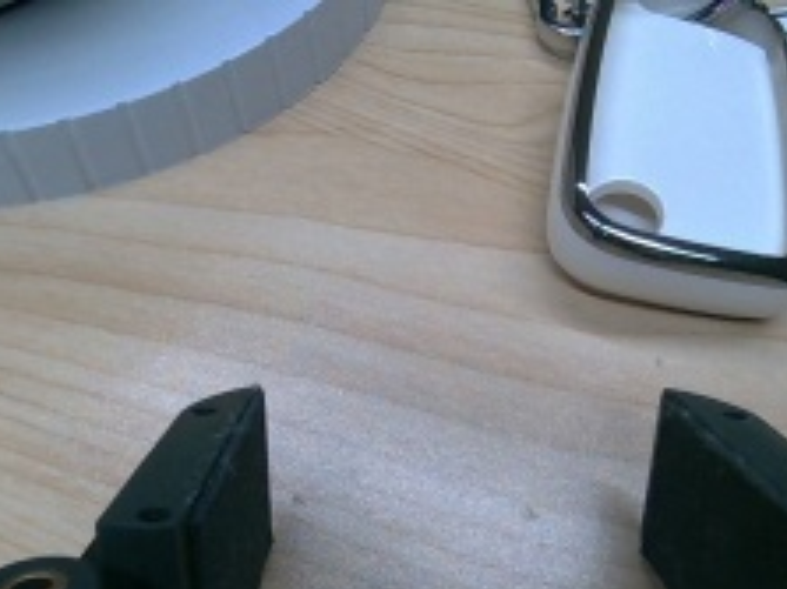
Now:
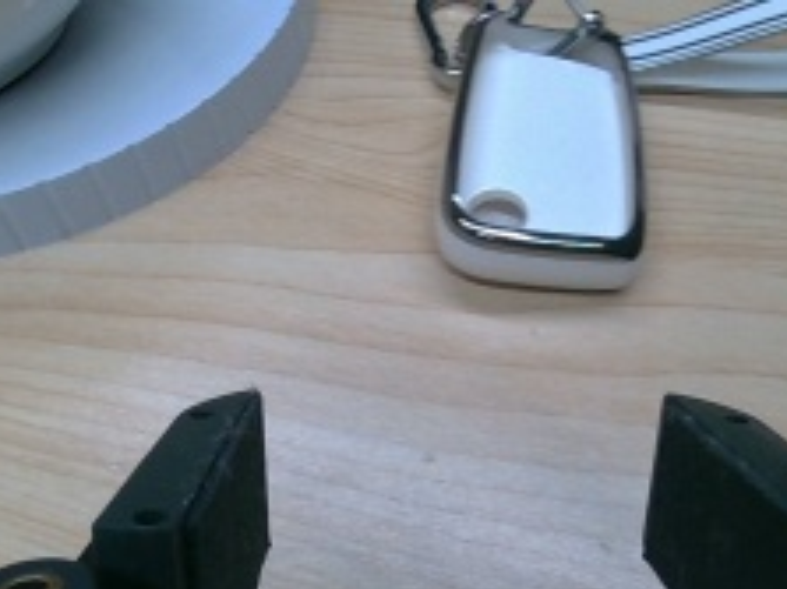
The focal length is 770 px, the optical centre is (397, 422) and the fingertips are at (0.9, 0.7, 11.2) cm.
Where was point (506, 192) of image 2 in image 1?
[637, 186]
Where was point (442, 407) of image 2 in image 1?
[545, 448]
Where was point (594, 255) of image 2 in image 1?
[742, 275]
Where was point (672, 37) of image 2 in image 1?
out of view
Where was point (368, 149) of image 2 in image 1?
[459, 116]
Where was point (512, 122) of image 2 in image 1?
[645, 100]
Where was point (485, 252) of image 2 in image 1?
[609, 258]
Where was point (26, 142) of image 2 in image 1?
[47, 68]
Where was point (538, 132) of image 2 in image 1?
[676, 115]
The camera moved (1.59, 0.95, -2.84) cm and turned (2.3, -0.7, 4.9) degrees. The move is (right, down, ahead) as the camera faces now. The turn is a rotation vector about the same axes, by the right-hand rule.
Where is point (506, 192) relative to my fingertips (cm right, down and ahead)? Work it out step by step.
Same point in image 1: (637, 186)
Lens distortion: small
With the camera's turn undone = (637, 186) rotated by (-2.3, 0.7, -4.9) degrees = (625, 199)
Parallax in x = 625 − 506 = 119 px
Pixels from centre = 625 − 397 = 228 px
Depth = (focal length × move right − pixels from centre × move ahead) ÷ parallax = (770 × 1.59 − 228 × (-2.84)) ÷ 119 = (1224.3 − (-647.52)) ÷ 119 = 1871.82 ÷ 119 = 15.7 cm
Right of the camera = (x − centre x) × depth ÷ focal length = (506 − 397) × 15.7 ÷ 770 = 2.2 cm
Down from the camera = (y − centre y) × depth ÷ focal length = (192 − 422) × 15.7 ÷ 770 = -4.7 cm
From the fingertips = (right, down, depth) − fingertips = (2.2, -4.7, 15.7) − (0.9, 0.7, 11.2) = (1.3, -5.4, 4.5) cm
Between the fingers? no
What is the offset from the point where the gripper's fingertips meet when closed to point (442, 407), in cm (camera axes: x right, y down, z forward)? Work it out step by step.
Same point in image 1: (545, 448)
Lens distortion: small
With the camera's turn undone = (545, 448) rotated by (-2.3, 0.7, -4.9) degrees = (558, 466)
Parallax in x = 558 − 442 = 116 px
Pixels from centre = 558 − 397 = 161 px
Depth = (focal length × move right − pixels from centre × move ahead) ÷ parallax = (770 × 1.59 − 161 × (-2.84)) ÷ 116 = (1224.3 − (-457.24)) ÷ 116 = 1681.54 ÷ 116 = 14.5 cm
Right of the camera = (x − centre x) × depth ÷ focal length = (442 − 397) × 14.5 ÷ 770 = 0.8 cm
Down from the camera = (y − centre y) × depth ÷ focal length = (407 − 422) × 14.5 ÷ 770 = -0.3 cm
From the fingertips = (right, down, depth) − fingertips = (0.8, -0.3, 14.5) − (0.9, 0.7, 11.2) = (-0.1, -1.0, 3.3) cm
Between the fingers? no
